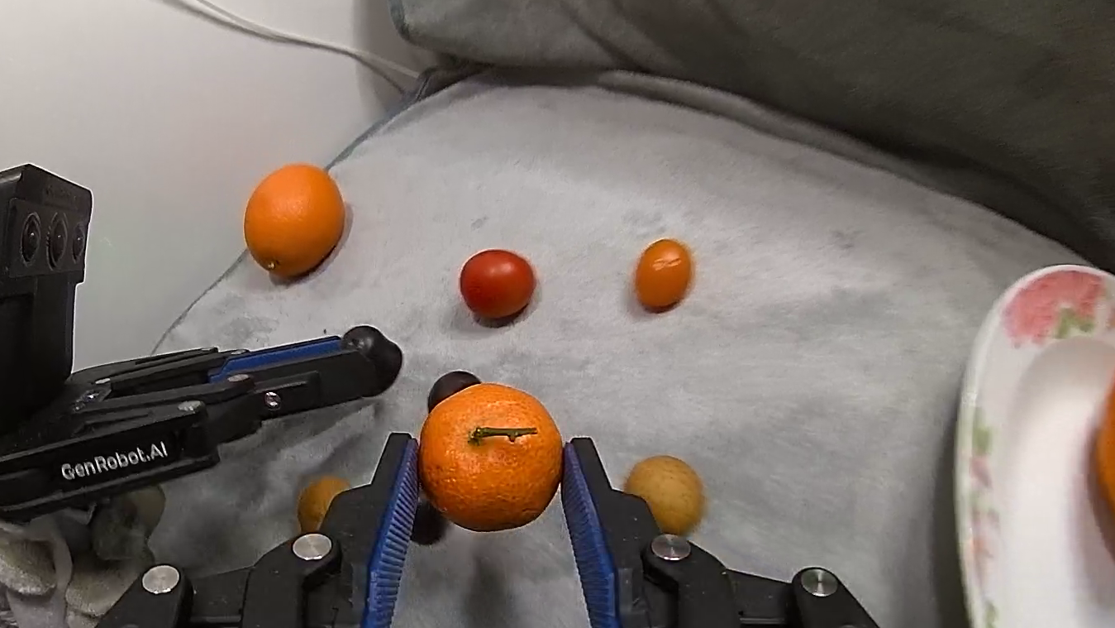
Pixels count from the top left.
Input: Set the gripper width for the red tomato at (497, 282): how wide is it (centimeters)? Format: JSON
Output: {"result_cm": 3.2}
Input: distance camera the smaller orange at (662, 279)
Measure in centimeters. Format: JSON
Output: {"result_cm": 19.1}
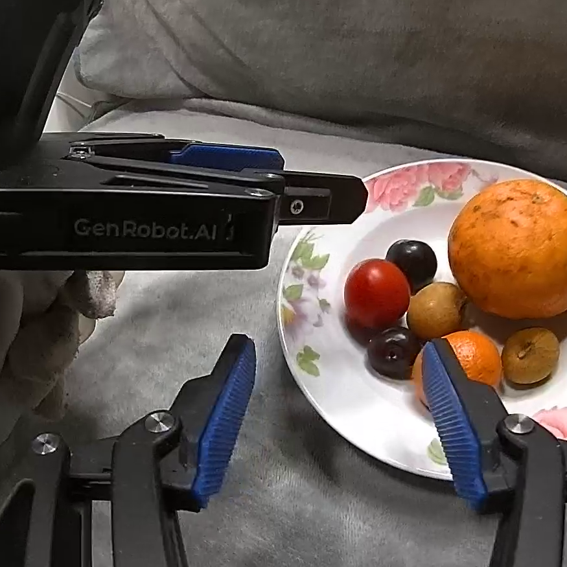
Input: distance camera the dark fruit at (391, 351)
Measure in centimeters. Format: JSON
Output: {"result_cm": 16.8}
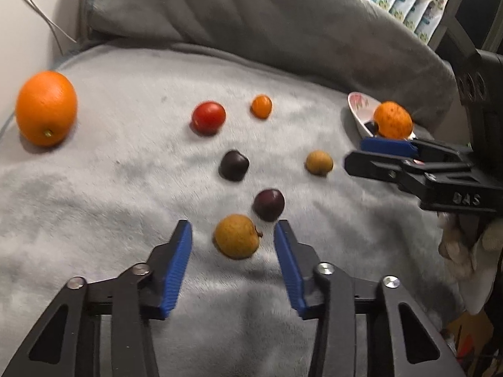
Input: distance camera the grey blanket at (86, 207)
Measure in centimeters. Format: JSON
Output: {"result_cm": 13.3}
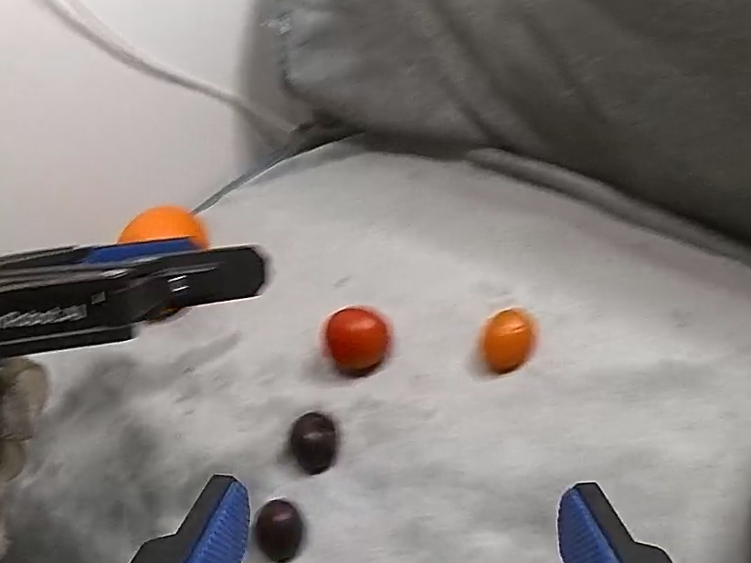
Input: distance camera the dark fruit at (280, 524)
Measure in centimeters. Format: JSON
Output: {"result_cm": 20.3}
